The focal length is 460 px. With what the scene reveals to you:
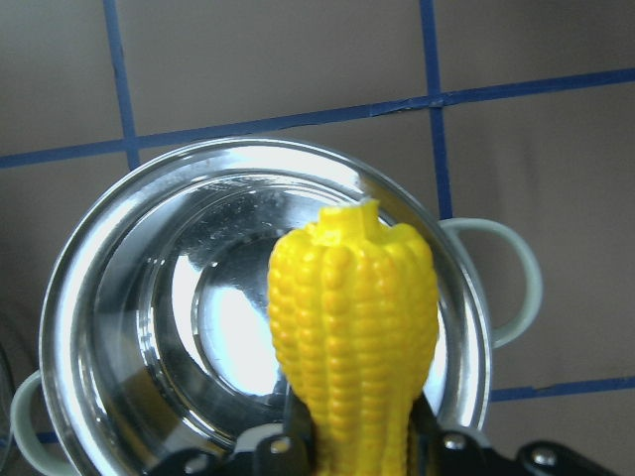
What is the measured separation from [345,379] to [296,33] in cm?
30.3

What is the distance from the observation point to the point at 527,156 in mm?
353

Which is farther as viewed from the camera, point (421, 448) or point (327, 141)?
point (327, 141)

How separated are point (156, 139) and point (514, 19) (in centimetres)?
29.1

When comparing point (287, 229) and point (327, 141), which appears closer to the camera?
point (287, 229)

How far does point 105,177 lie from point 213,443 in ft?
0.734

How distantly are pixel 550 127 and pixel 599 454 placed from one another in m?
0.265

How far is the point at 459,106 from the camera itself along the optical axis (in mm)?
352

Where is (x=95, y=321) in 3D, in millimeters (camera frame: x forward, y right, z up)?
(265, -128, -47)

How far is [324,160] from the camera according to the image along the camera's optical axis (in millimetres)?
231

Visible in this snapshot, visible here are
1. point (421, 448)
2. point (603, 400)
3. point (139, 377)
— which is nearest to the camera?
point (421, 448)

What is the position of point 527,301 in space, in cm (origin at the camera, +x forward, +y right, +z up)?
(24.4, 11.0, -3.3)

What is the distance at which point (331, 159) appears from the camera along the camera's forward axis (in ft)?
0.754

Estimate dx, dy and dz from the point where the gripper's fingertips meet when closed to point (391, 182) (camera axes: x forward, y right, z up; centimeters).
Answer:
(6.9, 2.4, 8.6)

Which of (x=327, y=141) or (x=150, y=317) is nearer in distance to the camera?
(x=150, y=317)

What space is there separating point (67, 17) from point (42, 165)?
0.391ft

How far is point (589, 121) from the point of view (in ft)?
1.141

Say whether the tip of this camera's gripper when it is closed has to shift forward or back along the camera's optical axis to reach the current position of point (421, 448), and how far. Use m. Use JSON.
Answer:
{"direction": "back", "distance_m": 0.038}

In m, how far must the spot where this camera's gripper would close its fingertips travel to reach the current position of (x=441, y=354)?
0.106

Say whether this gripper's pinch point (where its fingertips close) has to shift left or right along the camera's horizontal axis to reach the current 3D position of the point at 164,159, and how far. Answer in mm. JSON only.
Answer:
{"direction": "left", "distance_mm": 92}

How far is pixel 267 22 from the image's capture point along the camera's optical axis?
0.355 metres

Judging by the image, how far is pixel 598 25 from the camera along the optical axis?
1.120 ft

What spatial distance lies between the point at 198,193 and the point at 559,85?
27.8cm

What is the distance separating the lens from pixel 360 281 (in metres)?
0.122

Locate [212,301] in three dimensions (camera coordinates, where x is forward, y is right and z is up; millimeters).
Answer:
(342, -79, -46)

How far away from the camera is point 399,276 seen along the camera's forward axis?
0.406ft

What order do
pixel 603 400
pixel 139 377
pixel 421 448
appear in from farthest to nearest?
1. pixel 603 400
2. pixel 139 377
3. pixel 421 448
